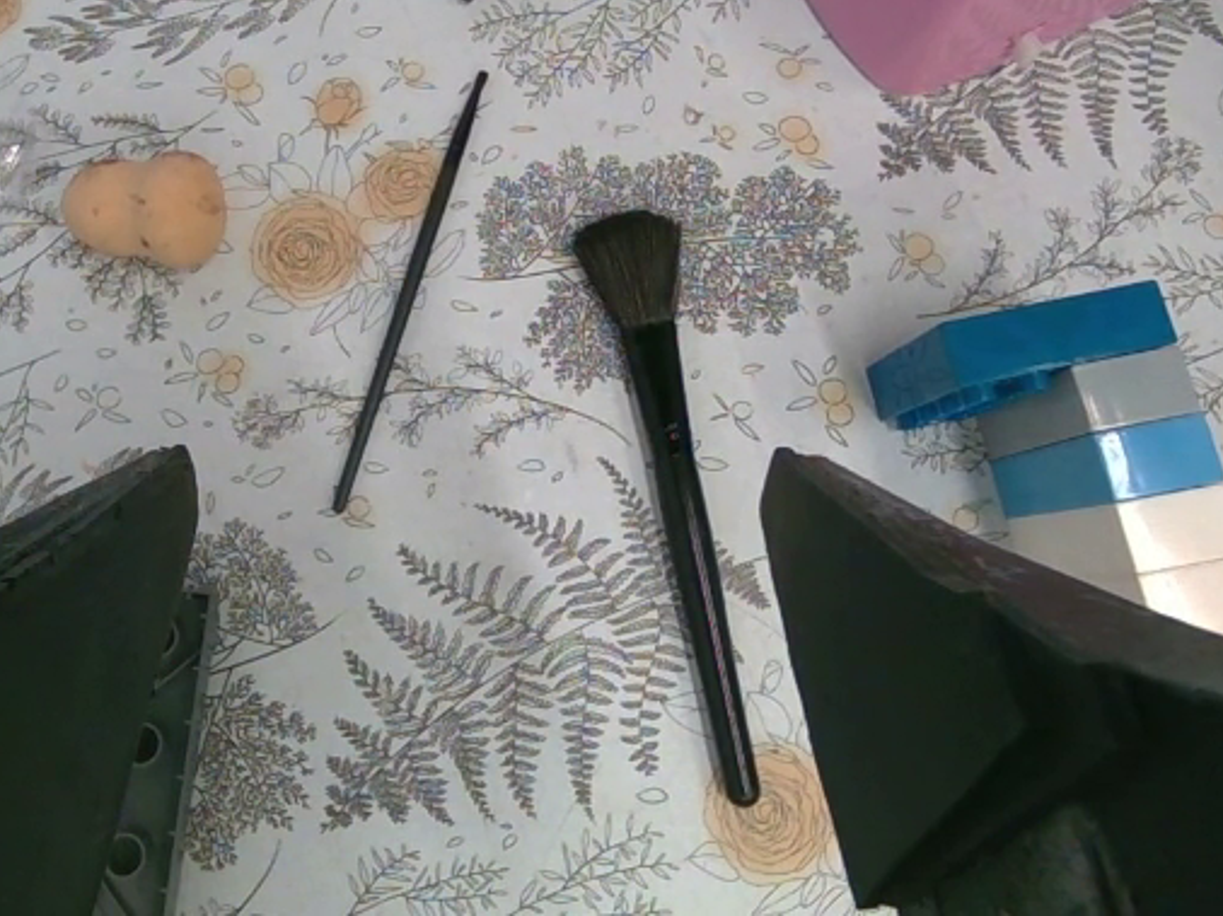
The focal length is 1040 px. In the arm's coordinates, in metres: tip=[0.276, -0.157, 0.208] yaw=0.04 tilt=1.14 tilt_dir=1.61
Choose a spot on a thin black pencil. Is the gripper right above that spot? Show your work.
Thin black pencil: at (455, 148)
Where the gripper would land: (487, 566)
Error right in the image ≈ -0.010 m
Error up in the image ≈ 0.146 m
Image right, in the arm's axes = (cos(yaw), sin(yaw)) = (cos(0.04), sin(0.04)) = (0.999, 0.040)
Image up, in the arm's axes = (-sin(yaw), cos(yaw)) = (-0.040, 0.999)
Move = error right · image right + error up · image up = -0.010 · (0.999, 0.040) + 0.146 · (-0.040, 0.999) = (-0.016, 0.145) m
Target = tip + move = (0.276, -0.157) + (-0.016, 0.145) = (0.260, -0.012) m
Distance to move = √((-0.016)² + 0.145²) = 0.146 m
Lined up (within 0.02 m)? 0.146 ≥ 0.02, so no
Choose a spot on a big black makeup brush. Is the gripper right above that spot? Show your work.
Big black makeup brush: at (627, 245)
Where the gripper would land: (487, 566)
Error right in the image ≈ 0.047 m
Error up in the image ≈ 0.103 m
Image right, in the arm's axes = (cos(yaw), sin(yaw)) = (cos(0.04), sin(0.04)) = (0.999, 0.040)
Image up, in the arm's axes = (-sin(yaw), cos(yaw)) = (-0.040, 0.999)
Move = error right · image right + error up · image up = 0.047 · (0.999, 0.040) + 0.103 · (-0.040, 0.999) = (0.043, 0.105) m
Target = tip + move = (0.276, -0.157) + (0.043, 0.105) = (0.319, -0.052) m
Distance to move = √(0.043² + 0.105²) = 0.113 m
Lined up (within 0.02 m)? 0.113 ≥ 0.02, so no
